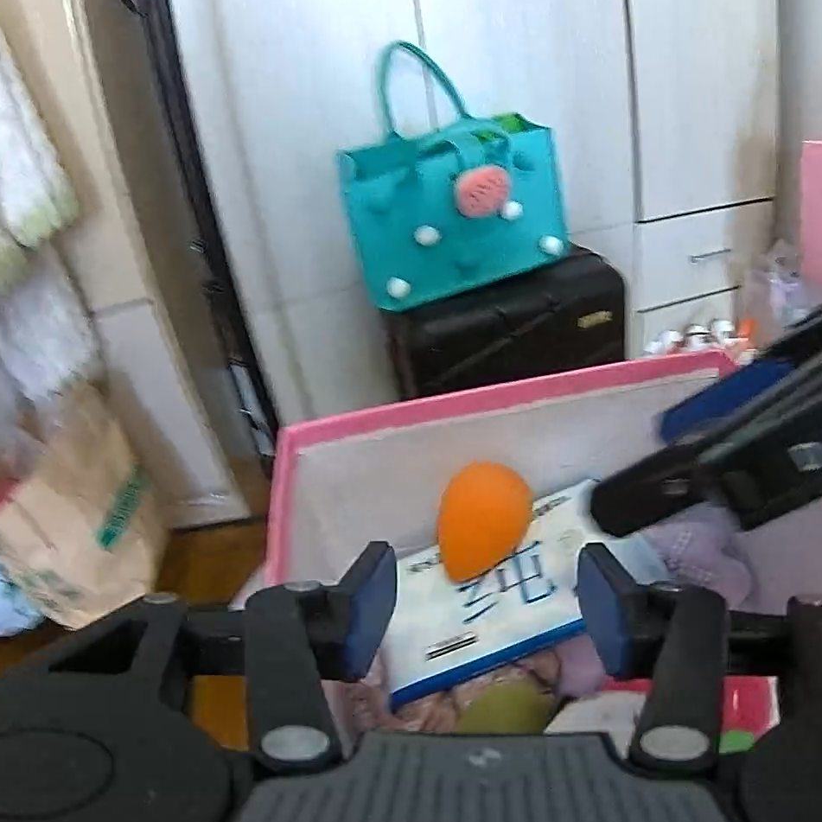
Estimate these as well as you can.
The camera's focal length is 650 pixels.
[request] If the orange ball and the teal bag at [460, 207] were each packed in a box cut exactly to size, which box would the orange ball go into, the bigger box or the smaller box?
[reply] The smaller box.
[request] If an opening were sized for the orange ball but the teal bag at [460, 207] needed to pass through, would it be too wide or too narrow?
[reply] Too narrow.
